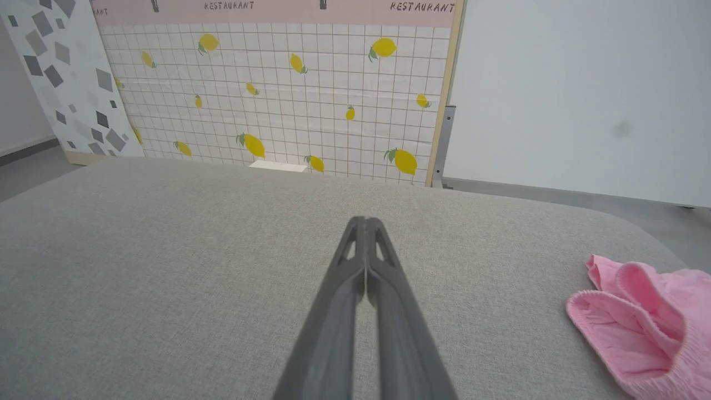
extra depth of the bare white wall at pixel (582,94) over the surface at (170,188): 468 mm
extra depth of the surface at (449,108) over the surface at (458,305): 732 mm
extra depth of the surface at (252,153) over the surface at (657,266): 758 mm
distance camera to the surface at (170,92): 1029 mm
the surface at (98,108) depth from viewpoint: 1143 mm
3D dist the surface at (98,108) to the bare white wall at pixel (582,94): 1899 mm
